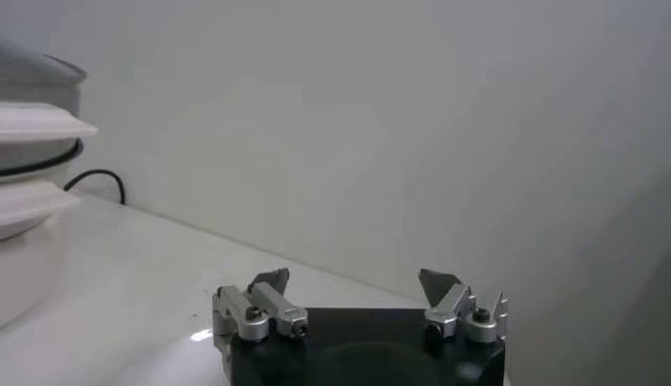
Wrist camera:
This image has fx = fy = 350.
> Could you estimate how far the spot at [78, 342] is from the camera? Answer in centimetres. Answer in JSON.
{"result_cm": 29.6}
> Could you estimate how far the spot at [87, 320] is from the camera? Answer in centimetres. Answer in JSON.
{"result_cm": 32.3}
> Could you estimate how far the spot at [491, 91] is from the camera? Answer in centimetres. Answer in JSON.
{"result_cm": 50.0}
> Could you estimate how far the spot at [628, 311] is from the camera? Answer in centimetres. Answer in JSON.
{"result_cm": 56.8}
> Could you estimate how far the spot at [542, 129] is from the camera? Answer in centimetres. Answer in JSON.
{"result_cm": 50.5}
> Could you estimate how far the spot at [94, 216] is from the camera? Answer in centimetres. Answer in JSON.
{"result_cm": 53.7}
